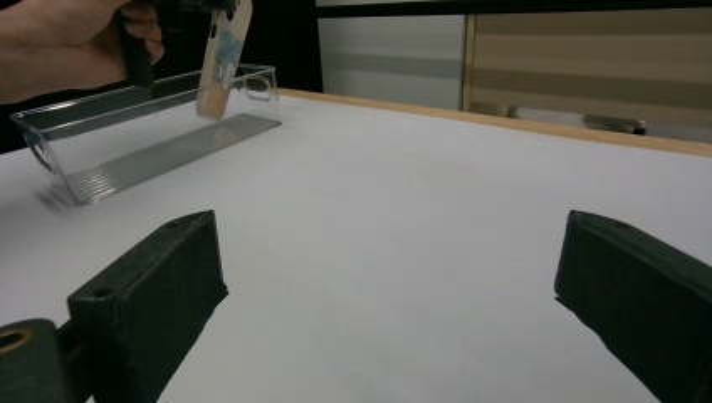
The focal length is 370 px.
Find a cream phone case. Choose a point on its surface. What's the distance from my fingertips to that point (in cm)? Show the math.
Where the fingertips would meet: pixel (384, 222), depth ~ 11.2 cm
Cream phone case: pixel (229, 24), depth ~ 43.3 cm
Ahead = object depth - fingertip depth = 43.3 - 11.2 = 32.1 cm
Right of the fingertips ~ -15.9 cm
Down from the fingertips ~ -21.8 cm
Straight-line distance = sqrt(ahead**2 + right**2 + down**2) = sqrt(32.1**2 + (-15.9)**2 + (-21.8)**2) = 41.9 cm
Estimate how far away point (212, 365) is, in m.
0.181
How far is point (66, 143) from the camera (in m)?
0.310
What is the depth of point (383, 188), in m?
0.319
